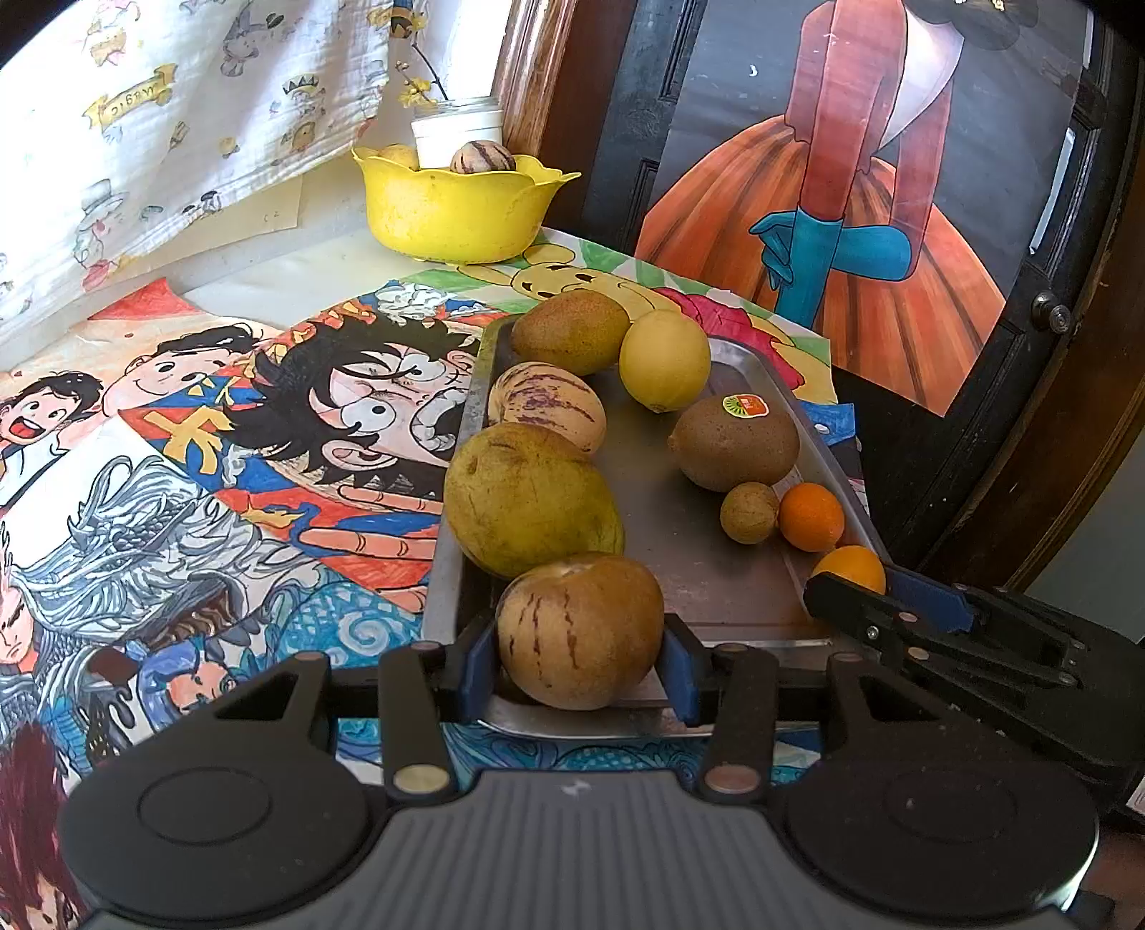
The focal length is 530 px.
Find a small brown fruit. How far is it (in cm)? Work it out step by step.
Position in the image: (750, 514)
Endpoints: (746, 545), (751, 482)
Size in the image = √((751 - 746)² + (545 - 482)²) = 63 px
Actual size ≈ 2.8 cm
Distance from the camera = focal length × actual size / size in the image = 530 × 2.8 / 63 = 23.6 cm
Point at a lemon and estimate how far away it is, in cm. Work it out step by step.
Position in the image: (664, 362)
Endpoints: (619, 354), (710, 369)
Size in the image = √((710 - 619)² + (369 - 354)²) = 92 px
Actual size ≈ 5.2 cm
Distance from the camera = focal length × actual size / size in the image = 530 × 5.2 / 92 = 30.0 cm
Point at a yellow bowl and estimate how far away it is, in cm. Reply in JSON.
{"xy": [451, 208], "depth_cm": 38.7}
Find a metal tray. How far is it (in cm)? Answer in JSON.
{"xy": [715, 580], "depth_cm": 22.1}
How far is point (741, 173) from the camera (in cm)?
64.9
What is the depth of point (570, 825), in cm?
5.2
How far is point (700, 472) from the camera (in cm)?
24.5
